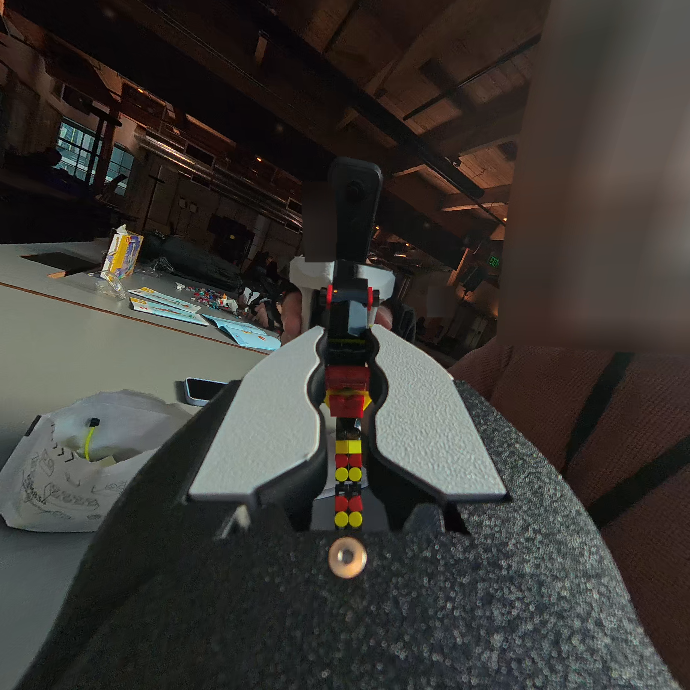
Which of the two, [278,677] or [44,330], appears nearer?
[278,677]

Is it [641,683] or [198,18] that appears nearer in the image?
[641,683]

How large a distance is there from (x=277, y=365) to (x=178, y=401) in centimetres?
38.5

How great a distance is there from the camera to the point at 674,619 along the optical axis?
0.657ft

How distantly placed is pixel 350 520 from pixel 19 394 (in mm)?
374

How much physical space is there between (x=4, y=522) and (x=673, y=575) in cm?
45.6

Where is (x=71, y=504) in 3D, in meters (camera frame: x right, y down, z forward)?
(-0.171, 0.100, 0.191)

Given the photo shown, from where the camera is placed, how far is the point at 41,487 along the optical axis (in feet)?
0.62

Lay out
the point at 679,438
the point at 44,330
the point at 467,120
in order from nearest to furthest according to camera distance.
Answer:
the point at 679,438 < the point at 44,330 < the point at 467,120

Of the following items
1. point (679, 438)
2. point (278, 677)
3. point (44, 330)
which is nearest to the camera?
point (278, 677)

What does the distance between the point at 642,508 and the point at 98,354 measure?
658 millimetres

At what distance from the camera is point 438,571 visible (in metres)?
0.05

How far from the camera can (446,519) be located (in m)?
0.06

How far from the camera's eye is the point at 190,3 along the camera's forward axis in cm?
362.8

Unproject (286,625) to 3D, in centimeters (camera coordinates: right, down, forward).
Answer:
(-0.8, 4.0, 4.2)

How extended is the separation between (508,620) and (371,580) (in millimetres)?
20

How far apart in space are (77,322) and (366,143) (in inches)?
214.60

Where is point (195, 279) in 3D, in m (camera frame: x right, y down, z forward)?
(-0.735, -0.324, 1.515)

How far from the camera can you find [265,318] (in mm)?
1099

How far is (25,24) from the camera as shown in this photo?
13.914 ft

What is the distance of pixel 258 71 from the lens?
4165mm

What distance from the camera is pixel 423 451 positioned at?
0.233 ft

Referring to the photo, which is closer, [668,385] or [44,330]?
[668,385]
